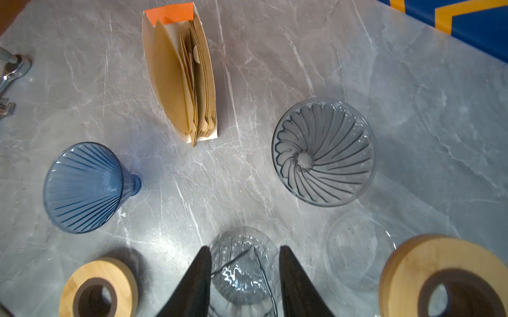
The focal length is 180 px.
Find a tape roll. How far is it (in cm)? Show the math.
Position in the image: (106, 273)
Edge pixels: (63, 287), (136, 287)
Apparent size = 136 − 63 = 73 px
Real size ≈ 9.7 cm
Distance = focal length × real size / apparent size = 180 × 9.7 / 73 = 23.9 cm
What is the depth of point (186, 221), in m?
0.267
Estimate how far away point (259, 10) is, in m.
0.315
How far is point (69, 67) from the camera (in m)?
0.319
